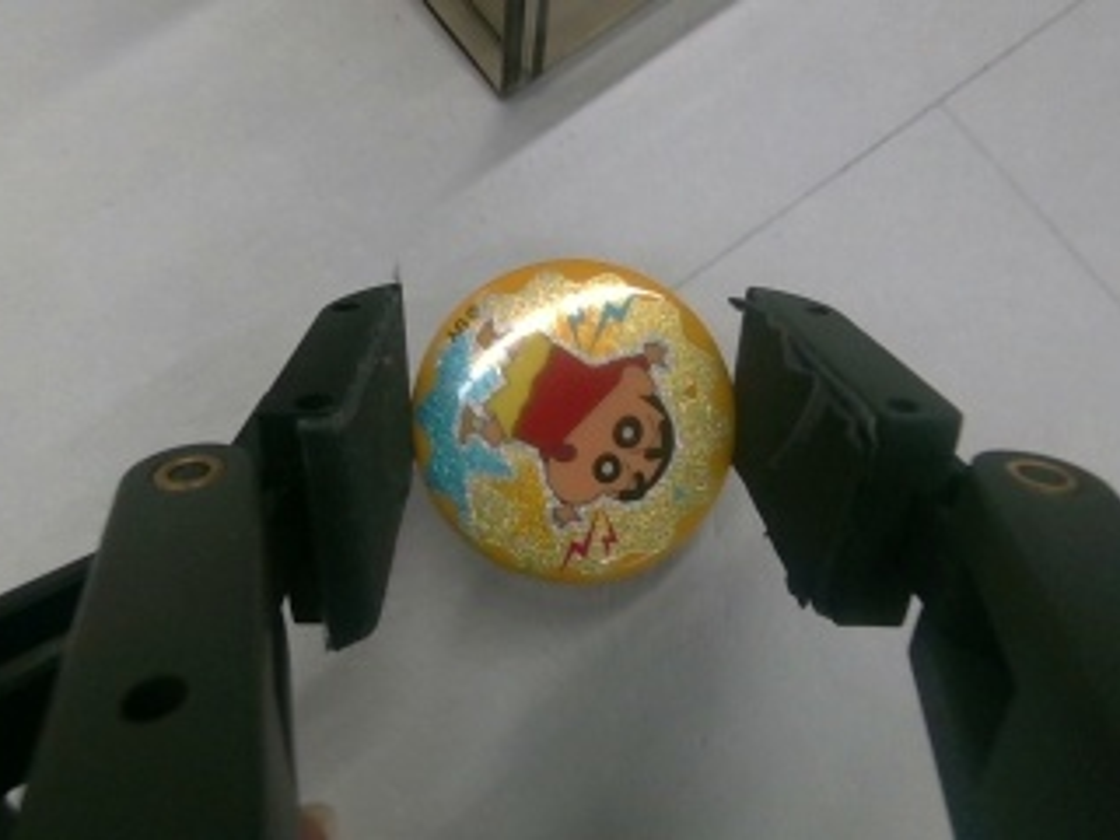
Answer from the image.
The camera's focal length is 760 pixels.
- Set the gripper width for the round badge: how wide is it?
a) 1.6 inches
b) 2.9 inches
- a
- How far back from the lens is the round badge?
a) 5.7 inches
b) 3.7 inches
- b
